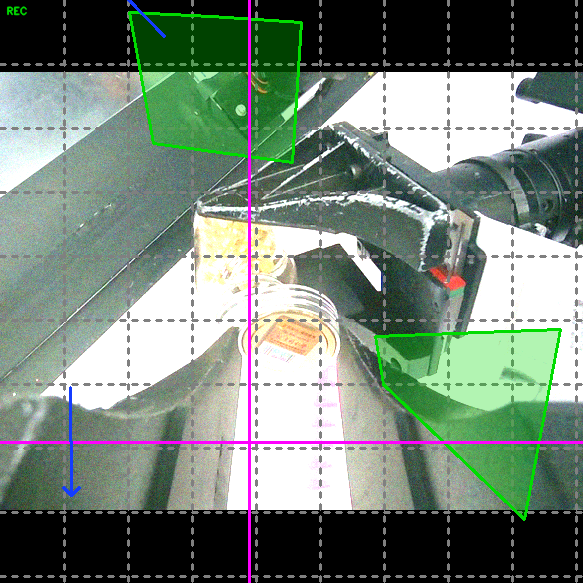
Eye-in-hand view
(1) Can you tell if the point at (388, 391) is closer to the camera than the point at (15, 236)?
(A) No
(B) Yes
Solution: B
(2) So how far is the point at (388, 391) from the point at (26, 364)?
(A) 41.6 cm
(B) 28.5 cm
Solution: A
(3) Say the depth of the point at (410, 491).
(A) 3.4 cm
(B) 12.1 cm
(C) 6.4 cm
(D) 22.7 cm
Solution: C
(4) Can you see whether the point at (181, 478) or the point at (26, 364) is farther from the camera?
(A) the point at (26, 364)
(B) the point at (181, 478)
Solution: A
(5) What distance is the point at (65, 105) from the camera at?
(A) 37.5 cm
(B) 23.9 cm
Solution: A
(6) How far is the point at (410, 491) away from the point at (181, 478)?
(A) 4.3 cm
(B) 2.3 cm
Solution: A
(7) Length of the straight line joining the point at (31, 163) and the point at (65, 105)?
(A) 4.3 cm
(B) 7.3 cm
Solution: B
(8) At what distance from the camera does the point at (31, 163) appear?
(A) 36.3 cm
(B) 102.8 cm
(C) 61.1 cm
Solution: A
